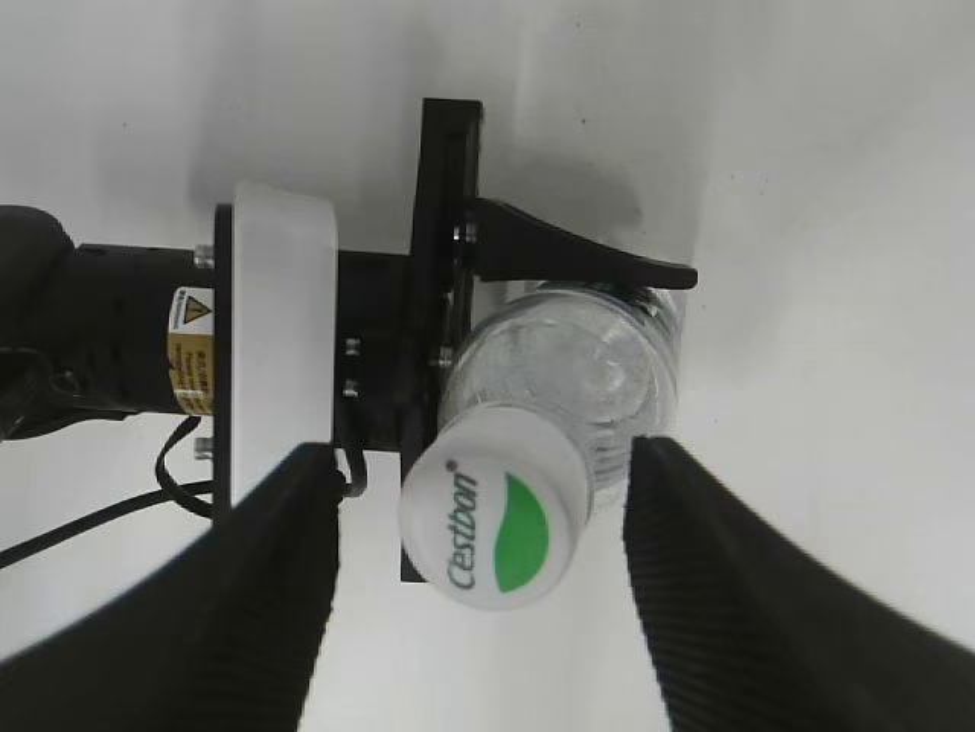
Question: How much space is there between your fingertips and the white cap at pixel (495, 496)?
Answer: 0.8 cm.

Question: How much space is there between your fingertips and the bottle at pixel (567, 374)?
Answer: 5.4 cm.

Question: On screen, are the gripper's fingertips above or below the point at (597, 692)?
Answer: Above.

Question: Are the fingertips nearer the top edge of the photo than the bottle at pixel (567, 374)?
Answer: No.

